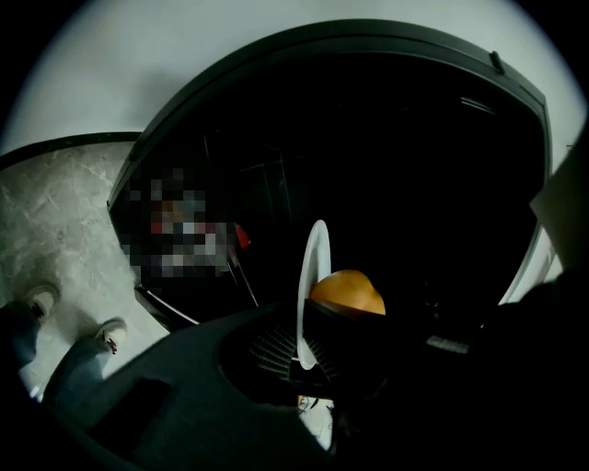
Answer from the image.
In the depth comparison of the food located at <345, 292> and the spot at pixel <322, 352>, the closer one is the spot at pixel <322, 352>.
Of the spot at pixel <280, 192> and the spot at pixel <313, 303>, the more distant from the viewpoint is the spot at pixel <280, 192>.
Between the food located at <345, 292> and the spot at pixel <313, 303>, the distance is 4 centimetres.
